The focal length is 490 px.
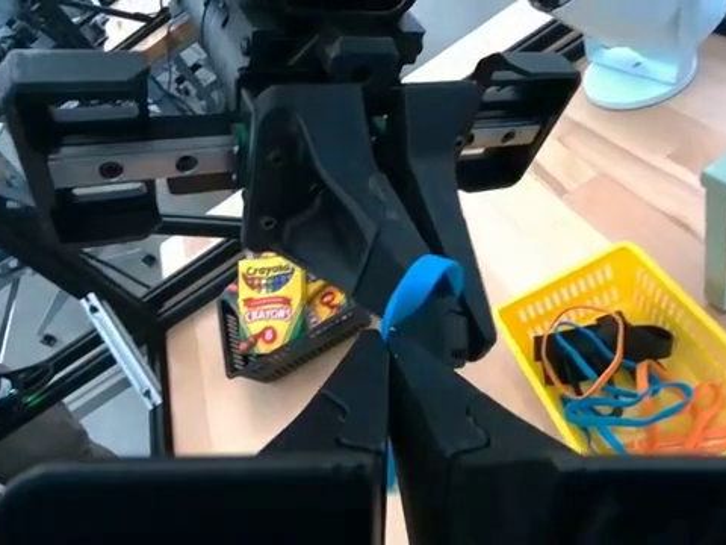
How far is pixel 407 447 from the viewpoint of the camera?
3.29 inches

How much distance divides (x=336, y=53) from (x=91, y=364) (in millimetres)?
643

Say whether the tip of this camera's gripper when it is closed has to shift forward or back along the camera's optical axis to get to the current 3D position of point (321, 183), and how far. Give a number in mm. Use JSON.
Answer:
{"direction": "forward", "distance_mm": 35}

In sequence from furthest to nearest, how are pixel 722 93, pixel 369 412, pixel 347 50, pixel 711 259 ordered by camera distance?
1. pixel 722 93
2. pixel 711 259
3. pixel 347 50
4. pixel 369 412

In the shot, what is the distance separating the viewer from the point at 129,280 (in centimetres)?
63.7

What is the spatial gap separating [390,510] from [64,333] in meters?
2.426

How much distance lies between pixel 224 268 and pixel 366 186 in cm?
53.2

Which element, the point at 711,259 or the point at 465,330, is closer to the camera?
the point at 465,330

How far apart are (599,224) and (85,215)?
16.82 inches

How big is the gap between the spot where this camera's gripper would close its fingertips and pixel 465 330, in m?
0.027

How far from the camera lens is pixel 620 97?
0.516m

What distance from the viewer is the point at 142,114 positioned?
0.441 ft

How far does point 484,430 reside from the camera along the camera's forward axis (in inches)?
2.58

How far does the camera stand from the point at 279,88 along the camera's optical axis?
0.132 m

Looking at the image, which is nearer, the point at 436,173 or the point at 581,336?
the point at 436,173

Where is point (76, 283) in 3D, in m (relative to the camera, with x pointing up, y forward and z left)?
(-0.013, 0.552, 0.331)

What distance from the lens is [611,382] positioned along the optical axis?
1.154ft

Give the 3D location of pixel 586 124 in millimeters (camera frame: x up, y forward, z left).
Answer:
(156, 527, -236)

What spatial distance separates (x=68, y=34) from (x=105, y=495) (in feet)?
6.770

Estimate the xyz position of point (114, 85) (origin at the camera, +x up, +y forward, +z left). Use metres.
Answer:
(0.048, 0.123, 0.064)

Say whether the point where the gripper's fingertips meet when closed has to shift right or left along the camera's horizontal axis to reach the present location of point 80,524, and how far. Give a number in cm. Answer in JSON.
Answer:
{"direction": "left", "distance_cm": 2.6}

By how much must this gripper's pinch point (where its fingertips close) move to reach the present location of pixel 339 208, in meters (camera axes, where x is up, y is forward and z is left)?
(0.037, 0.033, 0.013)

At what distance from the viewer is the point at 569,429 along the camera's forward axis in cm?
34.2

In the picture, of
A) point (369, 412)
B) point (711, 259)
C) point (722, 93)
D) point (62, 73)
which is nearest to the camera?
point (369, 412)

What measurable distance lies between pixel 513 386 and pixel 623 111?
1.050 feet

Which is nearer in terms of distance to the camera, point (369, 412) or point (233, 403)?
point (369, 412)

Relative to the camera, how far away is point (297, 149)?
14.1 centimetres
